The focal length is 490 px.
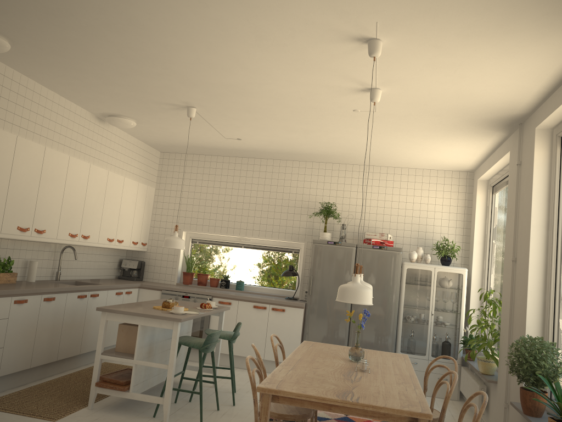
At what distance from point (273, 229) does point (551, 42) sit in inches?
181

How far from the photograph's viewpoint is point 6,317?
4282mm

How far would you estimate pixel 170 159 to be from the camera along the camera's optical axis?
7.43 meters

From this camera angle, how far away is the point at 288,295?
22.9ft

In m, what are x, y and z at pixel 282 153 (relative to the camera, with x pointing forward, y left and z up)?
(6.69, -0.03, 0.74)

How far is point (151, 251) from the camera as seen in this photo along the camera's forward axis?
7.30 m

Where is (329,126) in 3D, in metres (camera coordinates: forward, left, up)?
(5.18, -0.51, 0.86)

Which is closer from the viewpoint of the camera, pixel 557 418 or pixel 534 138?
pixel 557 418

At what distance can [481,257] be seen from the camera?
6.19 meters

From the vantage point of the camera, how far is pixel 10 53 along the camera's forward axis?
13.3ft

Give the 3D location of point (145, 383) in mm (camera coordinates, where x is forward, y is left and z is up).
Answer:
(4399, 1223, -1593)

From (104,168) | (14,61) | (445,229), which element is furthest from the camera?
(445,229)

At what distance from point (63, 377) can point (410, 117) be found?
14.3 ft

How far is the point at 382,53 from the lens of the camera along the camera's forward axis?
10.9 ft

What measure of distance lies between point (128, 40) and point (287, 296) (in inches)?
168

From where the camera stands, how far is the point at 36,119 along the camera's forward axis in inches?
188

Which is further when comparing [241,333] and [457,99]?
[241,333]

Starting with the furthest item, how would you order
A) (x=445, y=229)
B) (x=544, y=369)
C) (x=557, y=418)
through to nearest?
(x=445, y=229), (x=544, y=369), (x=557, y=418)

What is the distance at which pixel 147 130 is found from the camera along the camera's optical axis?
244 inches

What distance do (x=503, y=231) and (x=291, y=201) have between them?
9.27ft

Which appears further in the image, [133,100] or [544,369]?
[133,100]

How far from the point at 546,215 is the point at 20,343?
4.74 m

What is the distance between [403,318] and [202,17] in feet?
14.6
